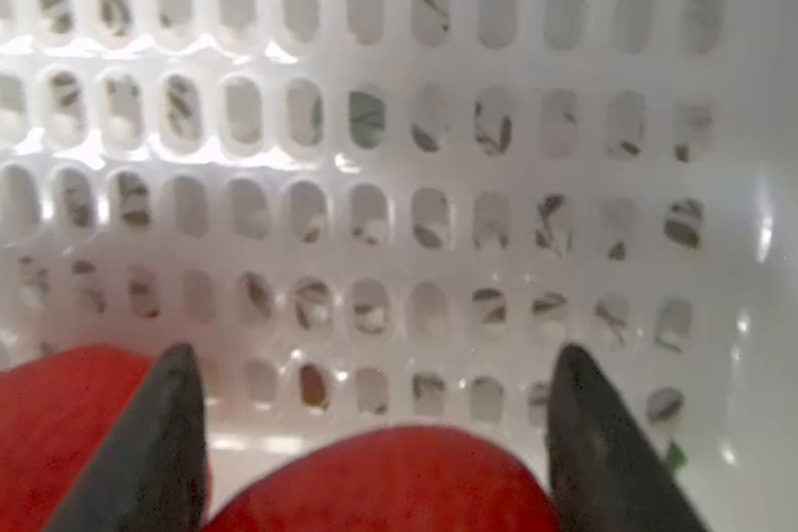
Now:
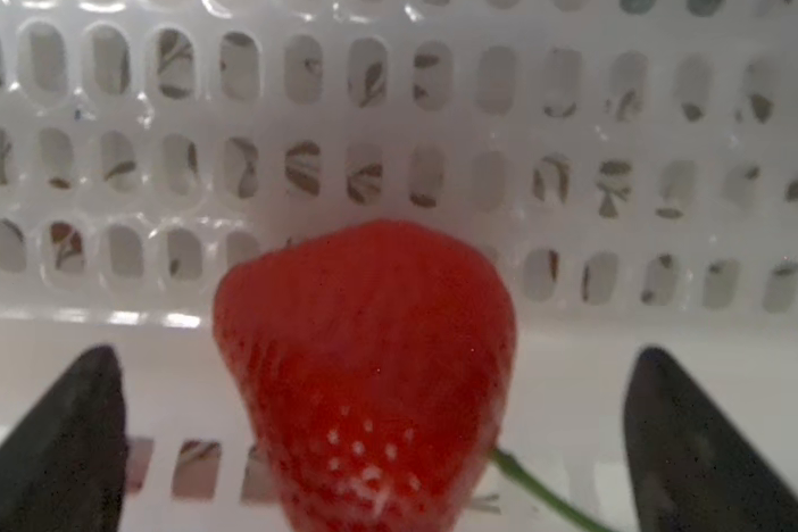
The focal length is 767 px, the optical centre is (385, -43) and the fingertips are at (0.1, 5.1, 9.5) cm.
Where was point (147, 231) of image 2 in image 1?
out of view
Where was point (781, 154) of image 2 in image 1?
[460, 276]
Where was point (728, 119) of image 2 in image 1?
[407, 243]
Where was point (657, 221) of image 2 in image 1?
[357, 335]
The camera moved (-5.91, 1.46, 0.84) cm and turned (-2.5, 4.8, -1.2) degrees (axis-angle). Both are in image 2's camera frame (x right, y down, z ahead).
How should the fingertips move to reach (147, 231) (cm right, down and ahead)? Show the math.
Match in image 1: out of view, so can't triangulate
Depth ≈ 12.5 cm
Right of the camera ≈ -3.9 cm
Down from the camera ≈ 4.2 cm
Offset = (right, down, depth) − fingertips = (-3.9, 4.2, 12.5) − (0.1, 5.1, 9.5) = (-4.0, -0.9, 3.0) cm
Between the fingers? no
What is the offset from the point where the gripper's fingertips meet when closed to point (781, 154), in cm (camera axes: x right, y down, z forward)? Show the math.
Match in image 1: (460, 276)
Lens distortion: small
Corrected for the turn = (460, 276) rotated by (2.5, -4.8, 1.2) degrees = (389, 237)
Parallax in x = 389 − 781 = -392 px
Pixels from centre = 389 − 385 = 4 px
Depth = (focal length × move right − pixels from centre × move ahead) ÷ parallax = (767 × (-5.91) − 4 × 0.84) ÷ (-392) = (-4532.97 − 3.36) ÷ (-392) = -4536.33 ÷ (-392) = 11.6 cm
Right of the camera ≈ 6.0 cm
Down from the camera ≈ 2.8 cm
Offset = (right, down, depth) − fingertips = (6.0, 2.8, 11.6) − (0.1, 5.1, 9.5) = (5.9, -2.3, 2.1) cm
Between the fingers? no
